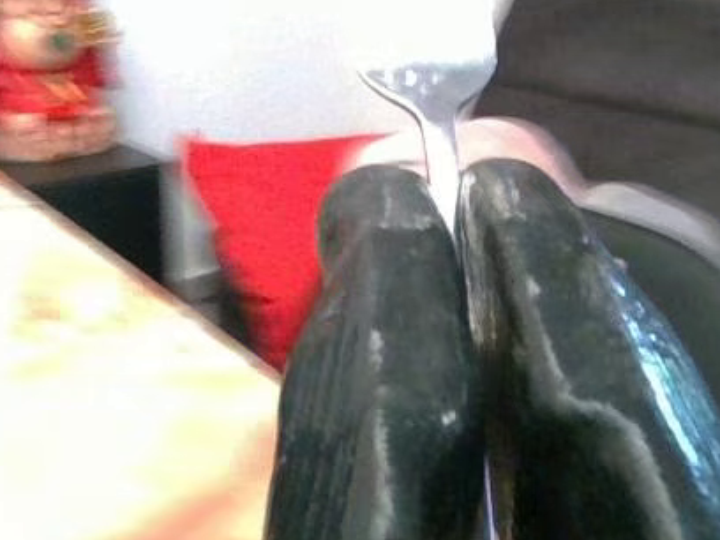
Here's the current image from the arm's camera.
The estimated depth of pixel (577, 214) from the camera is 3.1in.
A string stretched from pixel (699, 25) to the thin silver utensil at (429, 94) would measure 35.4in.
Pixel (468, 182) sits 3.5in from the camera.
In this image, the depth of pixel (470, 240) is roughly 3.2in.
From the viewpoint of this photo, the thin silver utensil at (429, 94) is 4.5in away.
